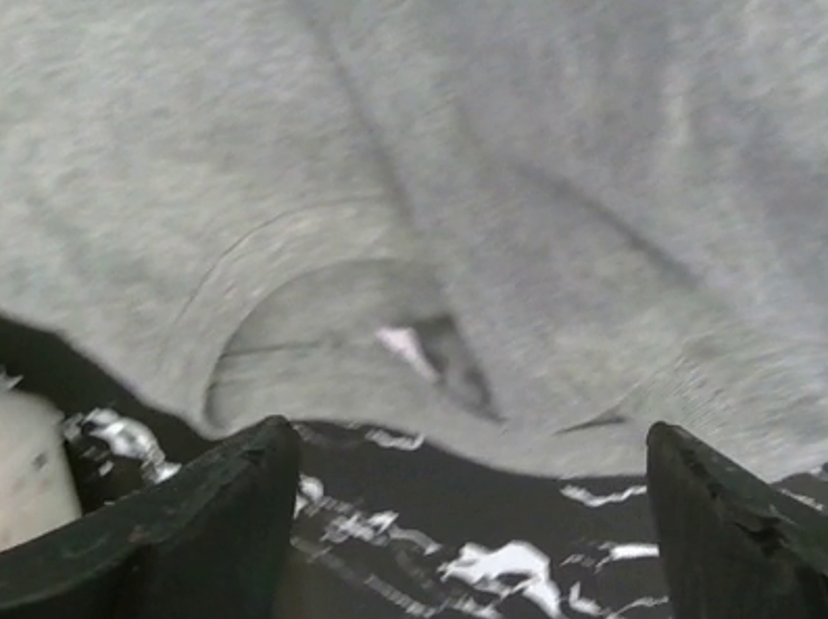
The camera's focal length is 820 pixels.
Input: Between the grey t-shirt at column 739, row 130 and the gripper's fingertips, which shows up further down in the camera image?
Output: The gripper's fingertips.
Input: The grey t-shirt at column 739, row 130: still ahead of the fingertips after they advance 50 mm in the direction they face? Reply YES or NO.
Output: YES.
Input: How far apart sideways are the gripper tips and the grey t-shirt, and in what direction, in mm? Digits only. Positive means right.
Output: 59
